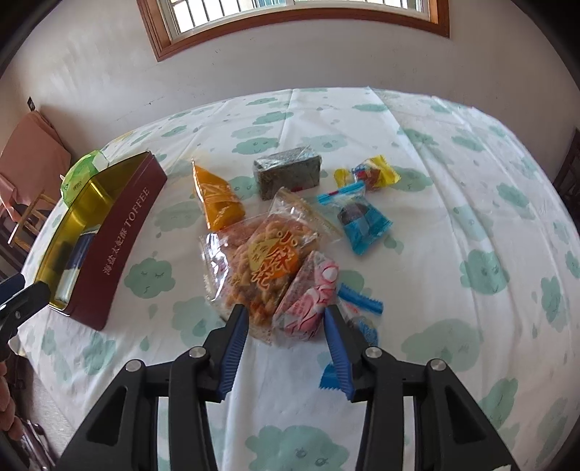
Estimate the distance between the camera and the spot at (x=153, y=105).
Somewhere near 101.7 cm.

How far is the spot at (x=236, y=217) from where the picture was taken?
It's 19.0 cm away.

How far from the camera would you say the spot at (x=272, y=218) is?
The spot at (x=272, y=218) sits about 15.5 cm away.

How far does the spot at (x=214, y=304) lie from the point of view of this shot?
About 14.9 cm.

